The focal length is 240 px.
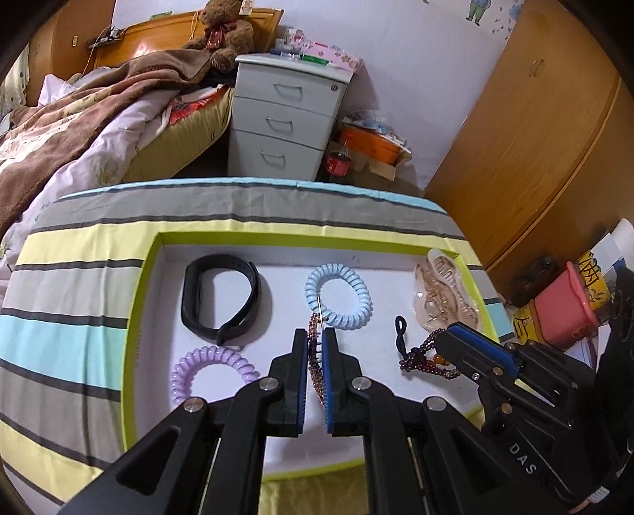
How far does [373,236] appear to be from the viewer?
249mm

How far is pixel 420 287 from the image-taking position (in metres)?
0.198

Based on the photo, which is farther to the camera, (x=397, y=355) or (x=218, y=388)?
(x=397, y=355)

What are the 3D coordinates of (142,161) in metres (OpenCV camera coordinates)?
(-0.443, -0.287, 0.466)

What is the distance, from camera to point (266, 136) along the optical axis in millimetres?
802

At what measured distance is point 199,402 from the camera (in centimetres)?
6.6

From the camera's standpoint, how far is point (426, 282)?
0.194 m

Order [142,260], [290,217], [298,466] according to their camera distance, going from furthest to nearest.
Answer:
[290,217]
[142,260]
[298,466]

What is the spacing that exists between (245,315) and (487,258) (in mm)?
771

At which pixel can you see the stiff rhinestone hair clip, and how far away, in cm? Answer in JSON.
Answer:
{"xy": [314, 372], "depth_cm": 13.2}

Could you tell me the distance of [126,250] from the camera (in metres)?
0.160

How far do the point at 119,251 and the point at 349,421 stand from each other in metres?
0.208

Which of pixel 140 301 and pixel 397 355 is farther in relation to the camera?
pixel 397 355

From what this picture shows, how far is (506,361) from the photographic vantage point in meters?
0.102

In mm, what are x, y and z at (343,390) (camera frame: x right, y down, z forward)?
(10, 40, 76)

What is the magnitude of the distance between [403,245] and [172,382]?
20.6 centimetres

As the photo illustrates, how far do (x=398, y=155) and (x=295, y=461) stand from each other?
3.830ft

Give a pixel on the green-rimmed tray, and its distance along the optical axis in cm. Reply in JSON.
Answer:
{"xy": [147, 302], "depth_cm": 12.8}

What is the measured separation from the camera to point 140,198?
0.195m
